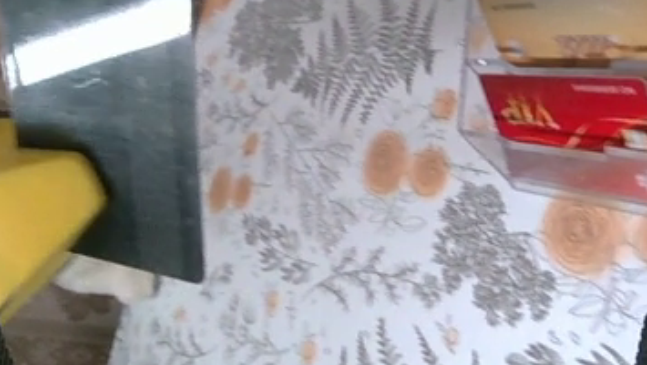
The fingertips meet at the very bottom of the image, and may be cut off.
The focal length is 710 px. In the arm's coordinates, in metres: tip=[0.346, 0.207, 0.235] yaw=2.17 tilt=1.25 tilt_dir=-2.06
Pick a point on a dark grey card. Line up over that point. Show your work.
Dark grey card: pixel (99, 79)
Where the gripper would land: right of the image
Gap right in the image ~ -0.066 m
Gap up in the image ~ 0.070 m
Image right, in the arm's axes = (cos(yaw), sin(yaw)) = (cos(2.17), sin(2.17)) = (-0.564, 0.826)
Image up, in the arm's axes = (-sin(yaw), cos(yaw)) = (-0.826, -0.564)
Move = gap right * image right + gap up * image up = -0.066 * (-0.564, 0.826) + 0.070 * (-0.826, -0.564) = (-0.021, -0.094) m
Goal = tip + move = (0.346, 0.207) + (-0.021, -0.094) = (0.325, 0.113) m
Distance to move = sqrt((-0.021)**2 + (-0.094)**2) = 0.096 m
Lined up before moving (within 0.02 m)? 0.096 >= 0.02, so no
